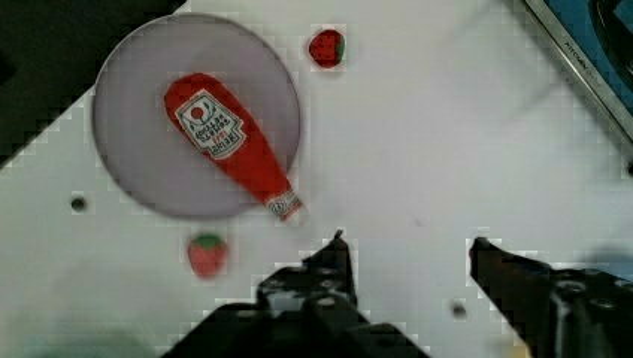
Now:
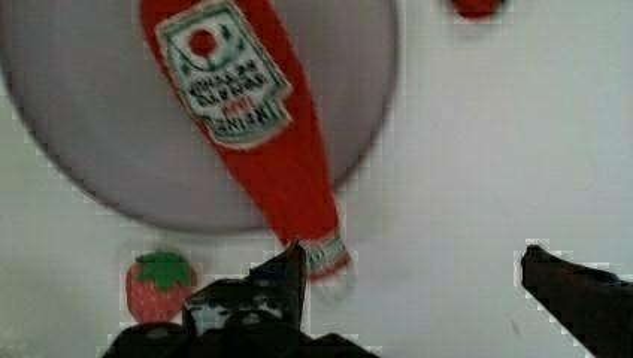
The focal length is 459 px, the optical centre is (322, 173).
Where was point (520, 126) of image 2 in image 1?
[464, 125]
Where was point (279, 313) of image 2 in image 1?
on the gripper
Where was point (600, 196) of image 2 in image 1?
[513, 151]
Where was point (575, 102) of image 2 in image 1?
[490, 104]
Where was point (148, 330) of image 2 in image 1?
on the gripper
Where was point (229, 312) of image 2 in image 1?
on the gripper
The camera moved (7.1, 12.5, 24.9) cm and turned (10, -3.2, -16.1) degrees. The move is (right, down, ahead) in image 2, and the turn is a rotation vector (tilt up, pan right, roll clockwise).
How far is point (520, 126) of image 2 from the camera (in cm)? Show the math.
Match in image 1: (464, 125)
Lens distortion: small
Without the rotation = (464, 125) rotated by (-10, 3.2, 16.1) degrees = (490, 250)
Parallax in y = 250 - 126 = 124 px
Pixels from centre = 250 - 173 = 77 px
Depth = (focal length * move down - pixels from centre * move ahead) / parallax = (459 * 12.5 - 77 * 24.9) / 124 = (5737.5 - 1917.3) / 124 = 3820.2 / 124 = 30.8 cm
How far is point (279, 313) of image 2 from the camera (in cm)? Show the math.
Match in image 1: it moves with the camera, so can't triangulate
Estimated depth: about 10.5 cm
